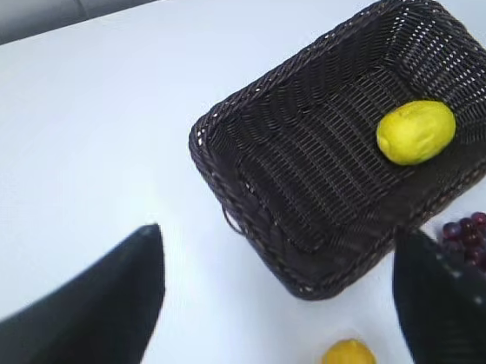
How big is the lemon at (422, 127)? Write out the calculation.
True size ~ 8.9 cm
Edges: (381, 150), (452, 112)
Size in the image = sqrt((452 - 381)**2 + (150 - 112)**2) = 81 px
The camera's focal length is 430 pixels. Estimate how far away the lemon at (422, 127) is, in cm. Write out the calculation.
Depth = focal length * true size / size in the image = 430 * 8.9 / 81 = 47.2 cm
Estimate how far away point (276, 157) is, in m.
0.493
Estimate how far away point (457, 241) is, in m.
0.446
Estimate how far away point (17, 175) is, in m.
0.474
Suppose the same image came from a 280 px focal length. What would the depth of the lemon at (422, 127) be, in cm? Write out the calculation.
Depth = focal length * true size / size in the image = 280 * 8.9 / 81 = 30.8 cm
